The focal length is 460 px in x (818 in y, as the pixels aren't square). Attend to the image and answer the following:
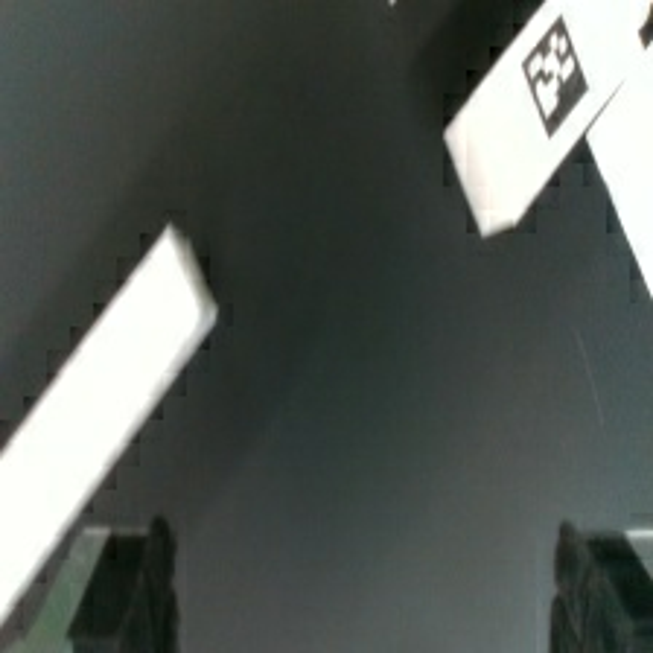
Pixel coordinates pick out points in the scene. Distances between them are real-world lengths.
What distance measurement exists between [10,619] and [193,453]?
84mm

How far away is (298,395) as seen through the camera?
199 mm

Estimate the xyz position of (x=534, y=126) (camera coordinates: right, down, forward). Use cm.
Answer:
(7.7, -4.2, 17.6)

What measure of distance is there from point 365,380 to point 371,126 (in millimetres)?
63

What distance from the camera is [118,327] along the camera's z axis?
0.162 m

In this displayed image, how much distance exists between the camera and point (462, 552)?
0.667 feet

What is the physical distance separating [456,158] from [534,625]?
12.1 cm

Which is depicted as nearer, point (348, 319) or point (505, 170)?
point (505, 170)

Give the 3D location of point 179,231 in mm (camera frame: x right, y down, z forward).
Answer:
(-64, -21, 195)

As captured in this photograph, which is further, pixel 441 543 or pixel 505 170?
pixel 441 543

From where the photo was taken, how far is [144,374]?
0.533ft

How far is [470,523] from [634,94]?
5.11 inches

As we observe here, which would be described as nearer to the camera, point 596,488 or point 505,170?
point 505,170

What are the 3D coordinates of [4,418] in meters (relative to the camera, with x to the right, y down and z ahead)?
(-0.135, 0.022, 0.190)

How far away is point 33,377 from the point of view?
191mm

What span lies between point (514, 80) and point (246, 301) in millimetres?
118

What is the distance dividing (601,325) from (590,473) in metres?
0.038

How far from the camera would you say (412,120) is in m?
0.203

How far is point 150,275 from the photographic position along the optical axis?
163 mm

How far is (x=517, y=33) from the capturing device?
206 millimetres

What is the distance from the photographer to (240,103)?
7.77 inches
